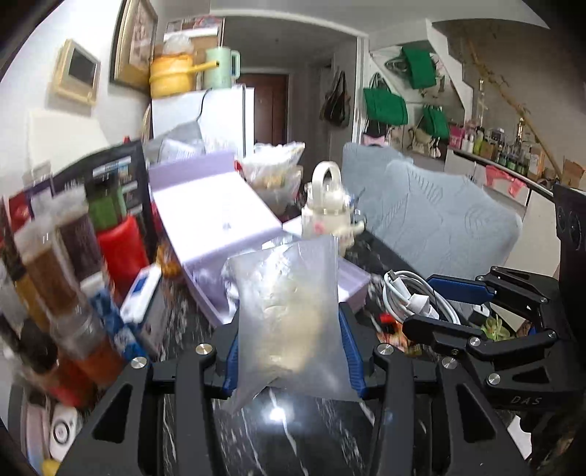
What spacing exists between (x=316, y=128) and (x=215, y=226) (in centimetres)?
294.1

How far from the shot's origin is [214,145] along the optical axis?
2.425 feet

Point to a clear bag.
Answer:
(289, 315)

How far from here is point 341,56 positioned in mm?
1693

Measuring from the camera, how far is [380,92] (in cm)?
152.1

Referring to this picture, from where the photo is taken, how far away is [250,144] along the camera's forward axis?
41.09 inches

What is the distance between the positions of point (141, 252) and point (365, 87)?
2.153m

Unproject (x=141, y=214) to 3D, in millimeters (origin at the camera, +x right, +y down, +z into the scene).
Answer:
(-305, -67, 380)

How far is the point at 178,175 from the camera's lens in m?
0.456

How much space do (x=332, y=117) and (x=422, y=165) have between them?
43.67 inches

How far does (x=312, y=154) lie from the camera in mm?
3090

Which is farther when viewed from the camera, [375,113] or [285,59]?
[285,59]

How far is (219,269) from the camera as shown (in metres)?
0.399

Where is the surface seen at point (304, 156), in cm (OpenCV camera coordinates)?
(19.7, -145.0, 335.2)

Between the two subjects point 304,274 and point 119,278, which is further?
point 119,278

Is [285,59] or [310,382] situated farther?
[285,59]

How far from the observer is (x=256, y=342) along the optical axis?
90 mm

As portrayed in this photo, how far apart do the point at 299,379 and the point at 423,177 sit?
651 mm
